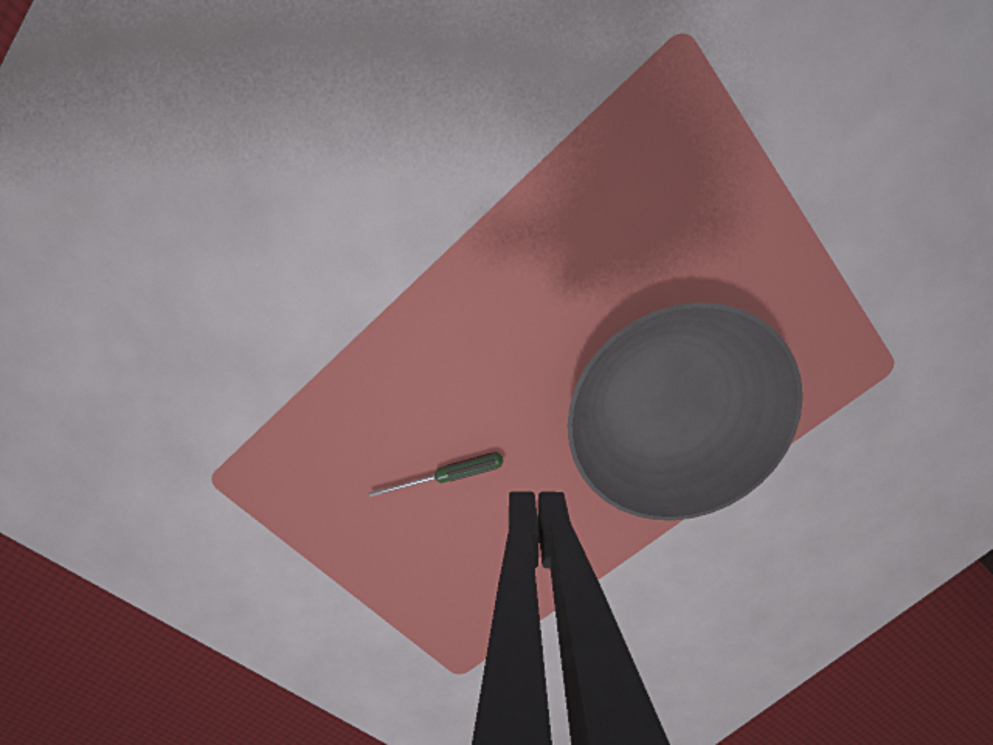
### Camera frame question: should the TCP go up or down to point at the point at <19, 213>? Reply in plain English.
In the camera picture, the jaws need to travel toward the point at <19, 213> by going up.

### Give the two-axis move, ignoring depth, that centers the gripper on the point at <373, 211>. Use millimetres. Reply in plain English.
To point right at the point at <373, 211>, I need to shift 90 mm left and 88 mm up.

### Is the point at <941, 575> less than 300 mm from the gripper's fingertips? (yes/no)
no

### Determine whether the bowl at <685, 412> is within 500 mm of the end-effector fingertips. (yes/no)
yes

